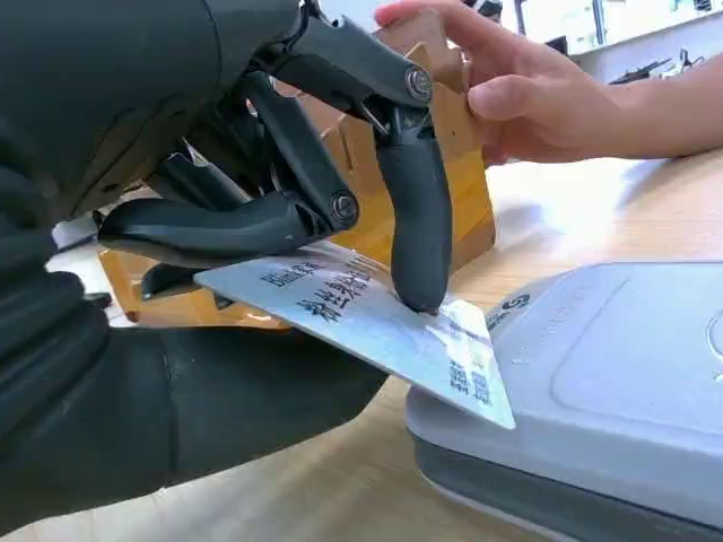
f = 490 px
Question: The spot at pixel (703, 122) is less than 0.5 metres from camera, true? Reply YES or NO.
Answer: YES

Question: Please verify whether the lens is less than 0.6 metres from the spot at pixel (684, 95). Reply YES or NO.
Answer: YES

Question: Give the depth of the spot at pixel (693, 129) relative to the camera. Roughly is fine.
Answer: 0.32 metres

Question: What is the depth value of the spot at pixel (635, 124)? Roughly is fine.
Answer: 0.30 metres

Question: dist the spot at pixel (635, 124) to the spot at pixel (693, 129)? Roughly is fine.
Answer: 0.05 metres

